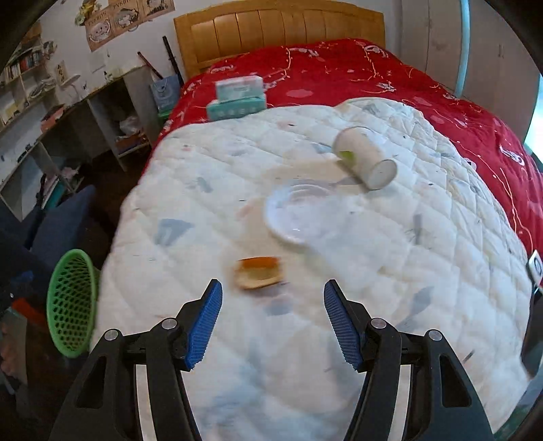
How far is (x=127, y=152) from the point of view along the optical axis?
4.171ft

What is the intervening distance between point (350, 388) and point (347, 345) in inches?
4.03

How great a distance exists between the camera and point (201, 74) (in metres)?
1.129

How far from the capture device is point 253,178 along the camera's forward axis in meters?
0.307

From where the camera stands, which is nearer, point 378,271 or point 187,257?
point 378,271

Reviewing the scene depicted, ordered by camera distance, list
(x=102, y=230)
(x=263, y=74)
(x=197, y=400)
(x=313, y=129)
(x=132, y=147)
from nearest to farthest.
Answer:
(x=197, y=400)
(x=313, y=129)
(x=102, y=230)
(x=263, y=74)
(x=132, y=147)

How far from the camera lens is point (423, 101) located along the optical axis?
23.15 inches

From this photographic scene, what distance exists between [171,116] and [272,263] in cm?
95.4

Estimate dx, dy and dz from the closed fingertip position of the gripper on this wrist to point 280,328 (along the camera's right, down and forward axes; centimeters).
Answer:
(0.8, 5.2, 4.5)

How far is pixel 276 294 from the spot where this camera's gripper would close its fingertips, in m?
0.073

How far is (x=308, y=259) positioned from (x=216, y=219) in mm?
124

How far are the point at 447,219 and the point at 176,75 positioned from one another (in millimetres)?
1852

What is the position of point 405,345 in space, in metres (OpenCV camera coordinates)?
(0.055, 0.047, 0.063)

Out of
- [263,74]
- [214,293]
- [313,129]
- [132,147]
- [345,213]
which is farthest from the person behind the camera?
[132,147]

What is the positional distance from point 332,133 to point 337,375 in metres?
0.399

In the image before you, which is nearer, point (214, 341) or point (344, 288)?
point (214, 341)

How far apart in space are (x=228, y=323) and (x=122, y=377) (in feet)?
0.454

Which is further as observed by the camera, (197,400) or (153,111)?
(153,111)

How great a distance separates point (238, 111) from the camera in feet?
1.552

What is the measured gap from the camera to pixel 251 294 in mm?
198

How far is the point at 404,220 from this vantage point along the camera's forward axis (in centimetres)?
23.1

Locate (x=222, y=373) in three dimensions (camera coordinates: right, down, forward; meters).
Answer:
(-0.042, 0.122, 0.145)

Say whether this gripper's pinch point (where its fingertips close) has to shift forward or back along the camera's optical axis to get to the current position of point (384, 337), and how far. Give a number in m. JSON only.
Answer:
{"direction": "back", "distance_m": 0.064}

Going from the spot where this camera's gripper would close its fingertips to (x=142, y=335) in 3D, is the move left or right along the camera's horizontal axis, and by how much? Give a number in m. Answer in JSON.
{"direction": "left", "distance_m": 0.057}

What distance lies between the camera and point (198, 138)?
395 mm

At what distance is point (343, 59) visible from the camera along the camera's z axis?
96.9 cm

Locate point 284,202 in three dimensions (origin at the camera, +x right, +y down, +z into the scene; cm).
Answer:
(1.8, -3.6, 26.5)
